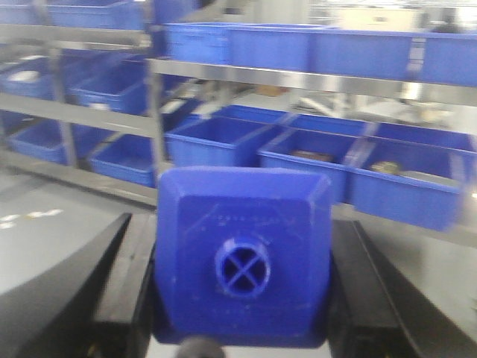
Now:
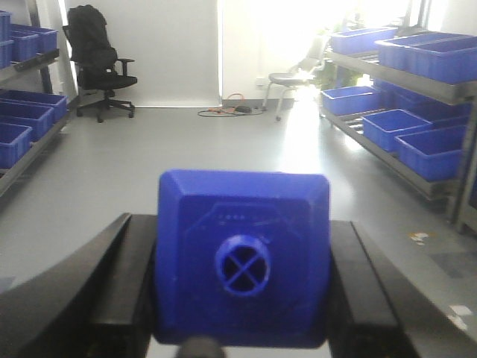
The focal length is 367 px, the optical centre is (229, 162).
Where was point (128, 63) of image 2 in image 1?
hidden
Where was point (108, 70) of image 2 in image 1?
hidden
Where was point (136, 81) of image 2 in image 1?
hidden
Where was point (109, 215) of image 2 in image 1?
[111, 216]
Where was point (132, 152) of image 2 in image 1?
hidden
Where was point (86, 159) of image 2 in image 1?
hidden
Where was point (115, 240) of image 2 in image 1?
on the gripper
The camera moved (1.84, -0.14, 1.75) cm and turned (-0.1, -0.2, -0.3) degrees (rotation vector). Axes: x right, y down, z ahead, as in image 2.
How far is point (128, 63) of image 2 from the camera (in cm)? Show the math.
Match in image 1: hidden, so can't triangulate
Depth by eye ~ 409.1 cm
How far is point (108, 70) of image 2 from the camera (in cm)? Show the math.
Match in image 1: hidden, so can't triangulate
Depth by eye ~ 382.7 cm
